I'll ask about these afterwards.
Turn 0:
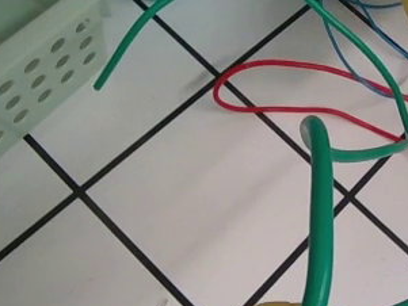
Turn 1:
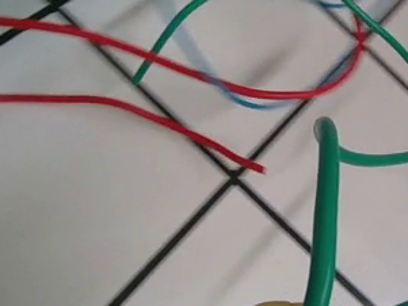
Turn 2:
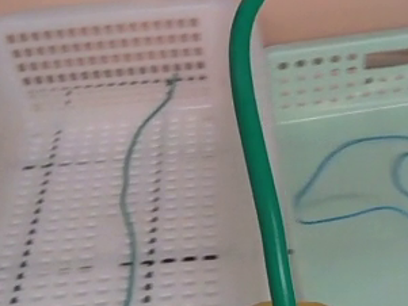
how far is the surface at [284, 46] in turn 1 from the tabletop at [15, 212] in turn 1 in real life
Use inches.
A string stretched from the tabletop at [15, 212] in turn 1 to the surface at [284, 46] in turn 1 would measure 5.2in.
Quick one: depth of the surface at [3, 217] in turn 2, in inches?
The range from the camera to the surface at [3, 217] in turn 2 is 18.2in.
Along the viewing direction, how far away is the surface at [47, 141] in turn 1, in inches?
Seen from the camera, the surface at [47, 141] in turn 1 lies at a depth of 8.0in.
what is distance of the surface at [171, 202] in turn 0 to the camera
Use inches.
The surface at [171, 202] in turn 0 has a depth from the camera of 11.1in.
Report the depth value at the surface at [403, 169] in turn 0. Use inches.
The surface at [403, 169] in turn 0 is at a depth of 11.5in.
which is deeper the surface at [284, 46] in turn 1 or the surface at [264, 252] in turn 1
Checking the surface at [284, 46] in turn 1 against the surface at [264, 252] in turn 1, the farther from the camera turns out to be the surface at [284, 46] in turn 1.
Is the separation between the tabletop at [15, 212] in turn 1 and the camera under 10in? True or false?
true
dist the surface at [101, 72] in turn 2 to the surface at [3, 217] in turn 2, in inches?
A string stretched from the surface at [101, 72] in turn 2 to the surface at [3, 217] in turn 2 would measure 5.8in.
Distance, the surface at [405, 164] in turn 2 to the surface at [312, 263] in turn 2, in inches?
The surface at [405, 164] in turn 2 and the surface at [312, 263] in turn 2 sit about 4.8in from each other.
